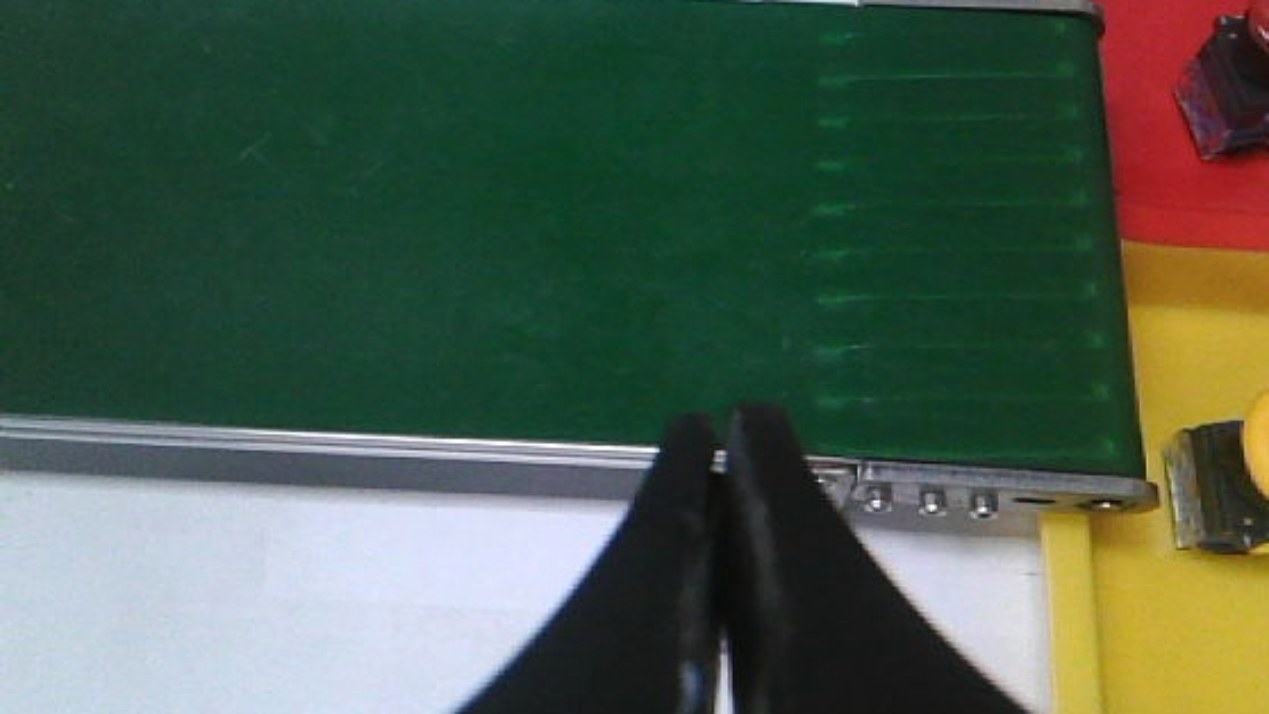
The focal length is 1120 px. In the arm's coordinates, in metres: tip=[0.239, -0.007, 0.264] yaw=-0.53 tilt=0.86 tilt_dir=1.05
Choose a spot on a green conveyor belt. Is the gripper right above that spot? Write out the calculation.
Green conveyor belt: at (305, 203)
Spot straight below the gripper: (759, 704)
Offset right in the image: about -0.129 m
Offset up in the image: about 0.129 m
Image right, in the arm's axes = (cos(yaw), sin(yaw)) = (cos(-0.53), sin(-0.53)) = (0.863, -0.506)
Image up, in the arm's axes = (-sin(yaw), cos(yaw)) = (0.506, 0.863)
Move = offset right * image right + offset up * image up = -0.129 * (0.863, -0.506) + 0.129 * (0.506, 0.863) = (-0.046, 0.177) m
Goal = tip + move = (0.239, -0.007) + (-0.046, 0.177) = (0.193, 0.170) m
Distance to move = sqrt((-0.046)^2 + 0.177^2) = 0.183 m
Lined up (within 0.02 m)? 0.183 >= 0.02, so no
